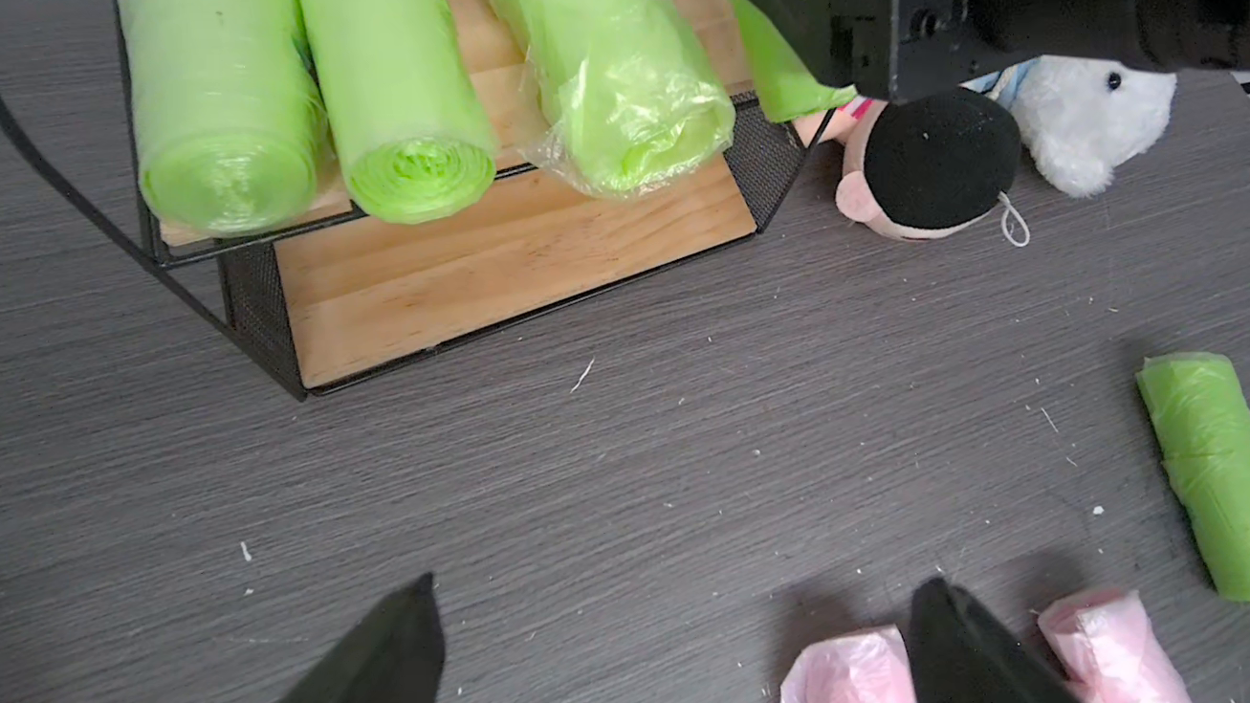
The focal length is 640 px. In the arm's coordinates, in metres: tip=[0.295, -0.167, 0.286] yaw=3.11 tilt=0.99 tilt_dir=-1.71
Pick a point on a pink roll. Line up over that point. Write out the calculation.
Pink roll: at (847, 690)
Going straight down, the gripper lands at: (575, 640)
Error right in the image ≈ 0.127 m
Error up in the image ≈ -0.020 m
Image right, in the arm's axes = (cos(yaw), sin(yaw)) = (cos(3.11), sin(3.11)) = (-1.000, 0.032)
Image up, in the arm's axes = (-sin(yaw), cos(yaw)) = (-0.032, -1.000)
Move = error right × image right + error up × image up = 0.127 × (-1.000, 0.032) + (-0.020) × (-0.032, -1.000) = (-0.126, 0.024) m
Target = tip + move = (0.295, -0.167) + (-0.126, 0.024) = (0.169, -0.143) m
Distance to move = √((-0.126)² + 0.024²) = 0.128 m
Lined up before the move (within 0.02 m)? 0.128 ≥ 0.02, so no
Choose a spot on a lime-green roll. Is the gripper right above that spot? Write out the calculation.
Lime-green roll: at (222, 88)
Going straight down, the gripper lands at: (575, 640)
Error right in the image ≈ -0.121 m
Error up in the image ≈ 0.129 m
Image right, in the arm's axes = (cos(yaw), sin(yaw)) = (cos(3.11), sin(3.11)) = (-1.000, 0.032)
Image up, in the arm's axes = (-sin(yaw), cos(yaw)) = (-0.032, -1.000)
Move = error right × image right + error up × image up = -0.121 × (-1.000, 0.032) + 0.129 × (-0.032, -1.000) = (0.117, -0.133) m
Target = tip + move = (0.295, -0.167) + (0.117, -0.133) = (0.412, -0.300) m
Distance to move = √(0.117² + (-0.133)²) = 0.177 m
Lined up (within 0.02 m)? 0.177 ≥ 0.02, so no
